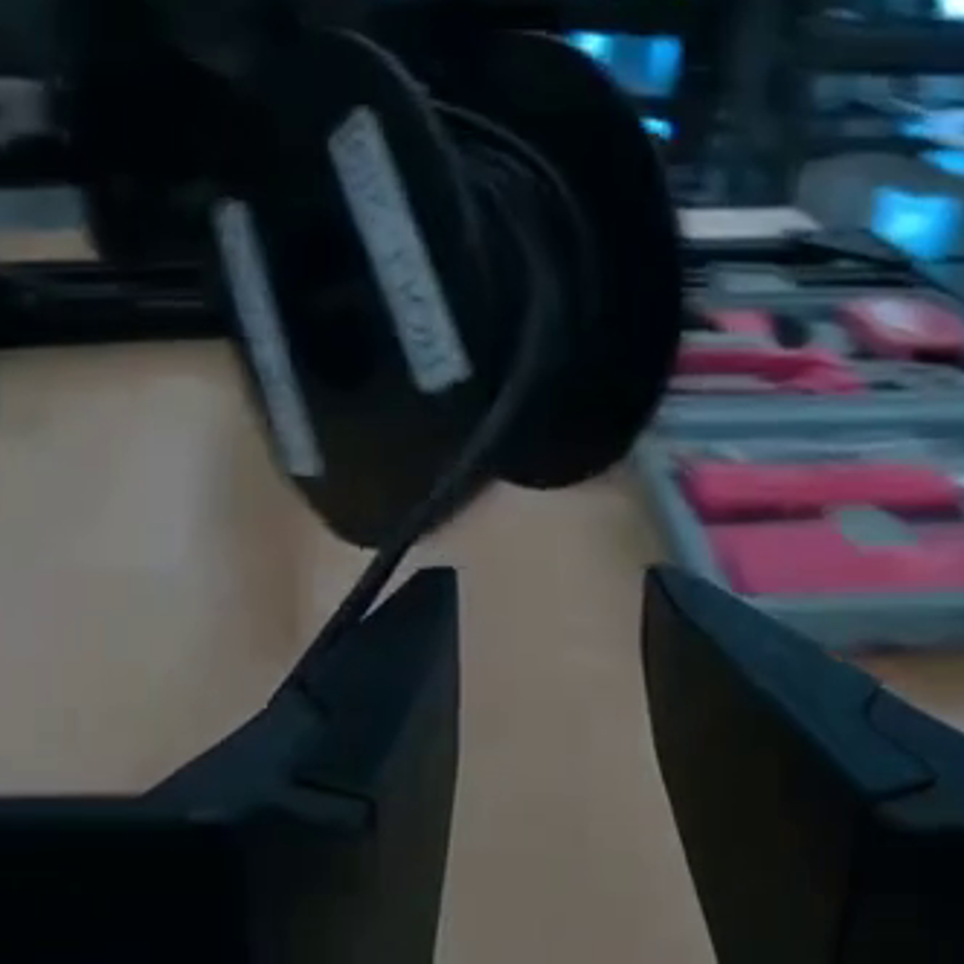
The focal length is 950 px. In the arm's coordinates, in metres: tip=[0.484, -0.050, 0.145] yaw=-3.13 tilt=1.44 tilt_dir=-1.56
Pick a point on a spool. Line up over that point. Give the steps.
Spool: at (442, 225)
Where the gripper would land: below the picture
Error right in the picture: about -0.014 m
Error up in the picture: about 0.021 m
Picture right, in the arm's axes = (cos(yaw), sin(yaw)) = (cos(-3.13), sin(-3.13)) = (-1.000, -0.012)
Picture up, in the arm's axes = (-sin(yaw), cos(yaw)) = (0.012, -1.000)
Move = error right * picture right + error up * picture up = -0.014 * (-1.000, -0.012) + 0.021 * (0.012, -1.000) = (0.014, -0.021) m
Target = tip + move = (0.484, -0.050) + (0.014, -0.021) = (0.498, -0.071) m
Distance to move = sqrt(0.014^2 + (-0.021)^2) = 0.025 m
Lined up already (within 0.02 m)? 0.025 >= 0.02, so no
